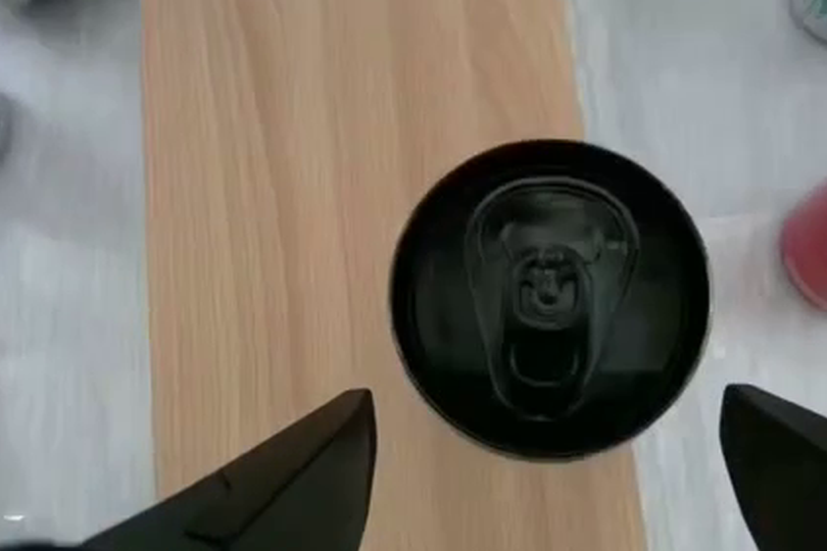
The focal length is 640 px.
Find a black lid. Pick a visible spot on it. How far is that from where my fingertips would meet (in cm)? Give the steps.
Where the fingertips would meet: pixel (554, 427), depth ~ 10.9 cm
Black lid: pixel (549, 281), depth ~ 10.9 cm
Ahead = object depth - fingertip depth = 10.9 - 10.9 = 0.0 cm
Right of the fingertips ~ -0.1 cm
Down from the fingertips ~ -2.5 cm
Distance = sqrt(ahead**2 + right**2 + down**2) = sqrt(0.0**2 + (-0.1)**2 + (-2.5)**2) = 2.5 cm
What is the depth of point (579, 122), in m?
0.277
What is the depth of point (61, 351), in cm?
31.8
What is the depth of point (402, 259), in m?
0.109
